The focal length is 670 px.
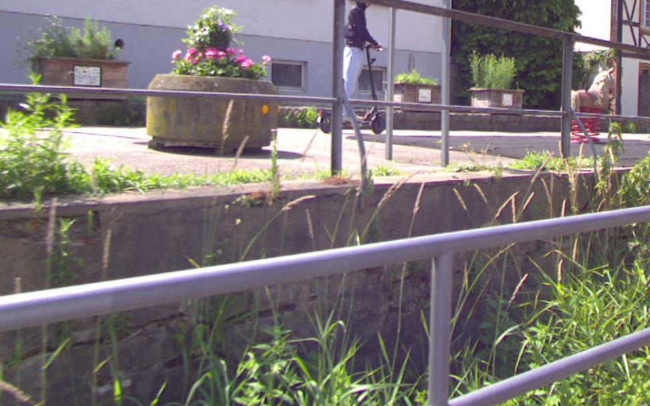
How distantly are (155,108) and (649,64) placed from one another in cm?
2237

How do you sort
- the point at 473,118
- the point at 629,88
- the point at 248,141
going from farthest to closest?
the point at 629,88 → the point at 473,118 → the point at 248,141

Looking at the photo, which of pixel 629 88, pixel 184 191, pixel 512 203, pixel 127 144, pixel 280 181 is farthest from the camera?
pixel 629 88

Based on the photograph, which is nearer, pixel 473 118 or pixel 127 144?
pixel 127 144

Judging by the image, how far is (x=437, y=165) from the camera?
4.58 m

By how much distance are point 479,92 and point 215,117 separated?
9.30 meters

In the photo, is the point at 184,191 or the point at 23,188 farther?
the point at 184,191

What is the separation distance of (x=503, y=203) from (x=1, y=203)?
9.26 ft

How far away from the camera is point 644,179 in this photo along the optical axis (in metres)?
4.32

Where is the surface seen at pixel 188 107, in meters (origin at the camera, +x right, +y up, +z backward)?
(-0.96, 0.66, -4.81)

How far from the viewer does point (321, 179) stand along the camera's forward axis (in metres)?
3.41

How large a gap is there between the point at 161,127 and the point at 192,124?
0.28 m

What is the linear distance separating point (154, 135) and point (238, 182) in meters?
2.16

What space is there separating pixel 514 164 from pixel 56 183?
303 cm

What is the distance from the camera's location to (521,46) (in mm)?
18707

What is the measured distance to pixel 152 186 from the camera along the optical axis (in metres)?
3.06

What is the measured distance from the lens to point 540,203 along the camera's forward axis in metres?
4.35

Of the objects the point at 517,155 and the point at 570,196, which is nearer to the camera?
the point at 570,196

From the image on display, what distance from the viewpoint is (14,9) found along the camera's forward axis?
12163mm

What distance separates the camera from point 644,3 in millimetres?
22309

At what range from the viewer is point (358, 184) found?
344cm

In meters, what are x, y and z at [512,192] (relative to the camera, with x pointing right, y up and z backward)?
(1.19, 0.06, -4.21)

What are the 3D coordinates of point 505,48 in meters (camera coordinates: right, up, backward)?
(5.13, 4.21, -18.50)
